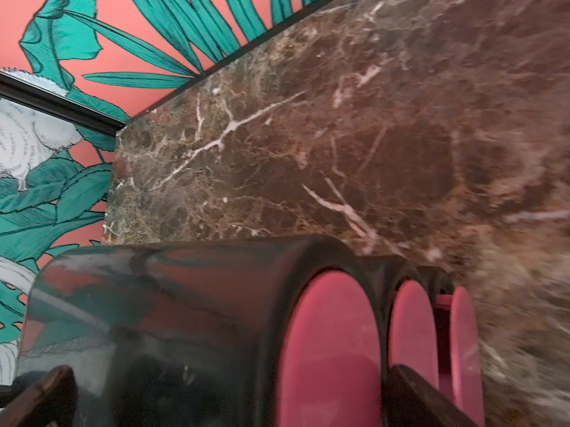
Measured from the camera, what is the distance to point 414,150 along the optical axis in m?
0.24

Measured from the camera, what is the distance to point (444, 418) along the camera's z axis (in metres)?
0.08

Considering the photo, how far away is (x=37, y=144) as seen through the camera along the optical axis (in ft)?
1.64

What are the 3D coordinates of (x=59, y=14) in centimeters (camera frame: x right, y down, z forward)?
(-28.6, -23.7, 33.7)

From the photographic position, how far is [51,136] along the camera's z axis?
519mm

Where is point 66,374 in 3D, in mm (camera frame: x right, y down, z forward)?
(-63, 44, 80)

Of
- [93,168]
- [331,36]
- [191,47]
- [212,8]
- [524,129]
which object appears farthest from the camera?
[93,168]

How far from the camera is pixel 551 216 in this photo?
193 millimetres

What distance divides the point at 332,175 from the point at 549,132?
0.419 ft

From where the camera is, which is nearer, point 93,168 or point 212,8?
point 212,8

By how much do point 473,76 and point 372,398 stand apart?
204 millimetres

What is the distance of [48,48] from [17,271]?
35.5 cm

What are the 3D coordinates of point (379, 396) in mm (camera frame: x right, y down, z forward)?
(28, 53, 104)

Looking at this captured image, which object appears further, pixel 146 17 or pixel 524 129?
pixel 146 17

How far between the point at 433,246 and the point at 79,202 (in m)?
0.61

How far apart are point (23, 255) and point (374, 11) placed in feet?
2.03

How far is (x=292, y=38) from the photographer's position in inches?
12.69

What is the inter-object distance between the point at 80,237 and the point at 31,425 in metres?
0.60

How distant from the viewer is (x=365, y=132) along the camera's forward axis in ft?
0.86

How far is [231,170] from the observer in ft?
1.15

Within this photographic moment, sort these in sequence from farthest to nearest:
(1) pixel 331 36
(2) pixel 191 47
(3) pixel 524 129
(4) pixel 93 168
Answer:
(4) pixel 93 168 → (2) pixel 191 47 → (1) pixel 331 36 → (3) pixel 524 129

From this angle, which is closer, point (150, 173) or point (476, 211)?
point (476, 211)

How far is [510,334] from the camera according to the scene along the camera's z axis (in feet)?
0.64
